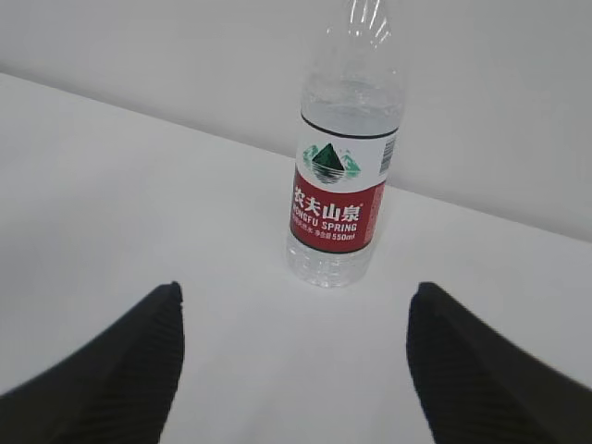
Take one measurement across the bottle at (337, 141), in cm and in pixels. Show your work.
Real span ~ 5.9 cm
Opposite edges: (300, 137), (393, 148)
Apparent span = sqrt((393 - 300)**2 + (148 - 137)**2) = 94 px
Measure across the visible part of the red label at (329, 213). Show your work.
Real span ~ 5.9 cm
Opposite edges: (291, 208), (375, 220)
Apparent span = sqrt((375 - 291)**2 + (220 - 208)**2) = 85 px
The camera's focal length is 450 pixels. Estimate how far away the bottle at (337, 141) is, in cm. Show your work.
Distance from the camera = focal length * real span / apparent span = 450 * 5.9 / 94 = 28.2 cm
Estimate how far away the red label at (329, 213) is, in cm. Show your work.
Distance from the camera = focal length * real span / apparent span = 450 * 5.9 / 85 = 31.2 cm
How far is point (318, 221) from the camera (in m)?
0.302
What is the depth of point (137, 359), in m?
0.086
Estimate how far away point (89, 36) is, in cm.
55.5
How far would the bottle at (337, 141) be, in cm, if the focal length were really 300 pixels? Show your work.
Distance from the camera = focal length * real span / apparent span = 300 * 5.9 / 94 = 18.8 cm
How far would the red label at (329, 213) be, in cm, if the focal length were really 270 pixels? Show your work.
Distance from the camera = focal length * real span / apparent span = 270 * 5.9 / 85 = 18.7 cm
